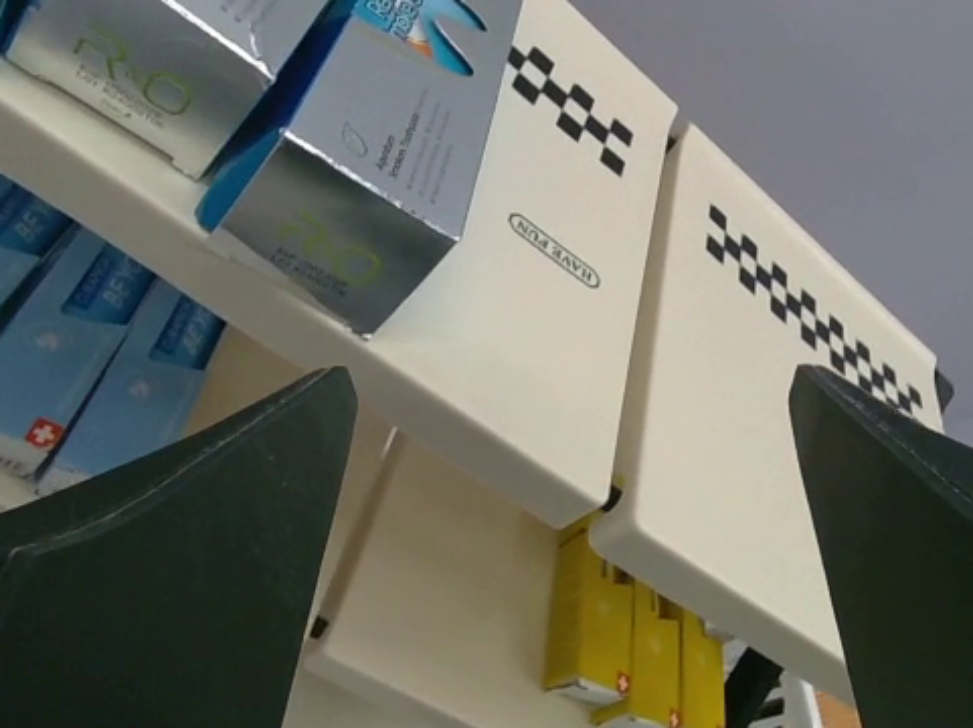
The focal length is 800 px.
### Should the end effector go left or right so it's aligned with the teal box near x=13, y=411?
The answer is left.

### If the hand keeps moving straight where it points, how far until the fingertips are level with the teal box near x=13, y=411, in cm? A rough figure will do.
Still 7 centimeters.

